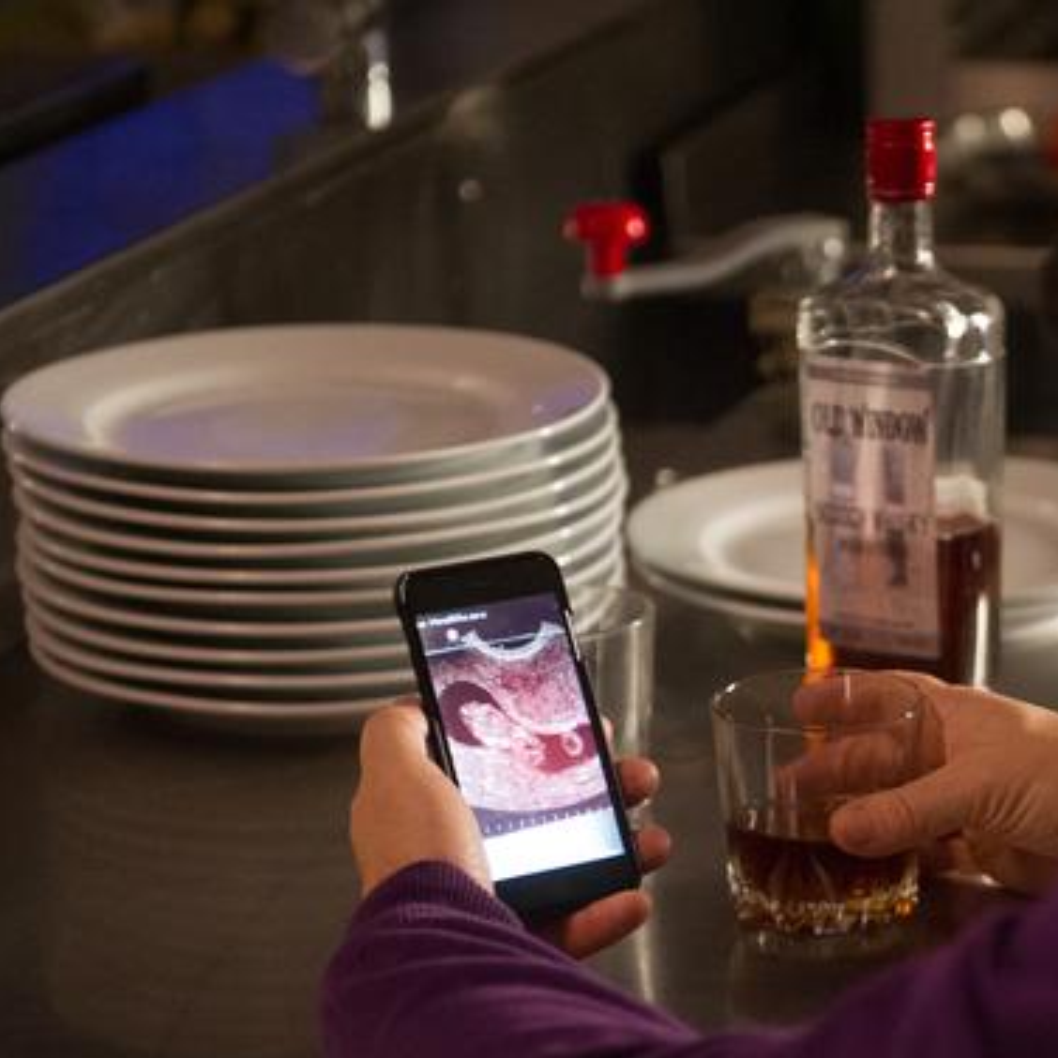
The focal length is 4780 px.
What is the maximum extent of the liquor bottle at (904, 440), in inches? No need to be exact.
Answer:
The estimate for the length of the liquor bottle at (904, 440) is 9 in.
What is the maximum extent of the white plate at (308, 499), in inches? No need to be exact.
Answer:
The estimate for the length of the white plate at (308, 499) is 10 in.
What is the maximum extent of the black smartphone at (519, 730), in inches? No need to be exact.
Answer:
The estimate for the length of the black smartphone at (519, 730) is 5 in.
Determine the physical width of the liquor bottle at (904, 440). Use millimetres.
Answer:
The real width of the liquor bottle at (904, 440) is roughly 83 mm.
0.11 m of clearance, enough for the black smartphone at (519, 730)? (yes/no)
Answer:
Yes
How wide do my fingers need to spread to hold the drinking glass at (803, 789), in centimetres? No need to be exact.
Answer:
The span of the drinking glass at (803, 789) from edge to edge is 8 cm.
